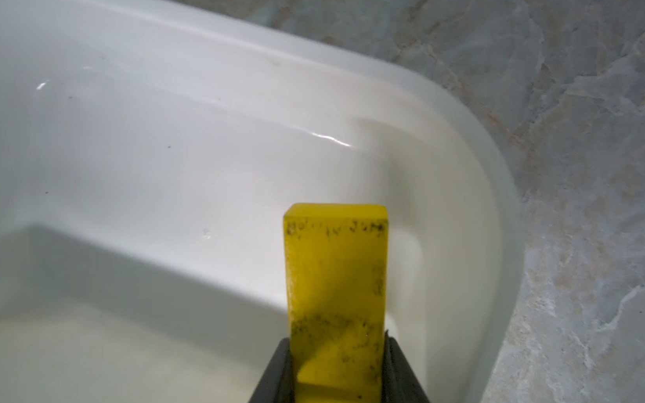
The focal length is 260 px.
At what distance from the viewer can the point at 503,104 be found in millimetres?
126

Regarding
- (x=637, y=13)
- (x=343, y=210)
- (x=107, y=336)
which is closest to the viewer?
(x=343, y=210)

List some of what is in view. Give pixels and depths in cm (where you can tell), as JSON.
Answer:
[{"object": "yellow bar", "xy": [336, 280], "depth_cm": 7.4}, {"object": "white tray", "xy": [398, 76]}]

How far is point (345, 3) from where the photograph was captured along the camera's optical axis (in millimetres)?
129

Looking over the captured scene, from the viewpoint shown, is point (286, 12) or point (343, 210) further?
point (286, 12)

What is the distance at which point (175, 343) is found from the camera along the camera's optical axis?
0.518 feet

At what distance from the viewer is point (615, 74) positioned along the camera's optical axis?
0.388 feet

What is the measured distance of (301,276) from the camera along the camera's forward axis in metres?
0.075

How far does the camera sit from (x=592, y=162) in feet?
0.405

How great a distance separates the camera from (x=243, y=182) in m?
0.140

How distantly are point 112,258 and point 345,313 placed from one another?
151 millimetres

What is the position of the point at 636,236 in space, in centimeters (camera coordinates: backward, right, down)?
(-12.4, 15.7, 1.6)

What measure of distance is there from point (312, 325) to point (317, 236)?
25 millimetres

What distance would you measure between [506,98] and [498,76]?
1.1 cm

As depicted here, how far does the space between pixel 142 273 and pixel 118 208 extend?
3.7 centimetres

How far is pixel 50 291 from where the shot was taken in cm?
16.3

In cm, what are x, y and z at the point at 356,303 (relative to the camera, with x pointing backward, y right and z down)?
(-7.5, 1.0, 2.7)

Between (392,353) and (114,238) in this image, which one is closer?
(392,353)
